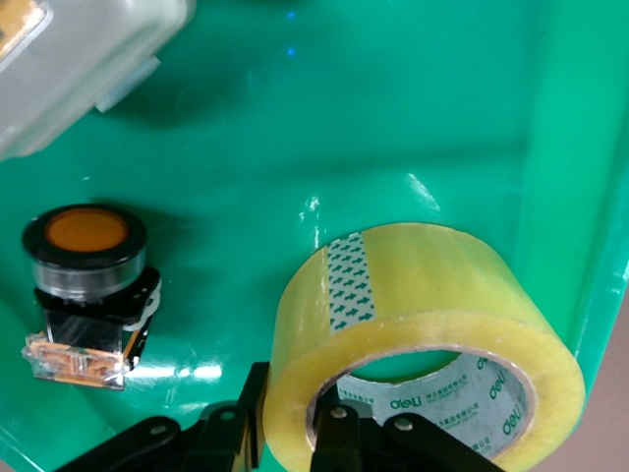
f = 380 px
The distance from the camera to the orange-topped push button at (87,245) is 115 mm.
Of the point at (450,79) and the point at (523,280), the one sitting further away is the point at (523,280).
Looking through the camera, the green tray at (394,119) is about 118 mm away.
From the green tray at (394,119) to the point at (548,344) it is 81 mm.
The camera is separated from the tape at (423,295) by 110 mm.
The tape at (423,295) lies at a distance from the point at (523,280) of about 70 mm.
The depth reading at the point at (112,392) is 188 mm.
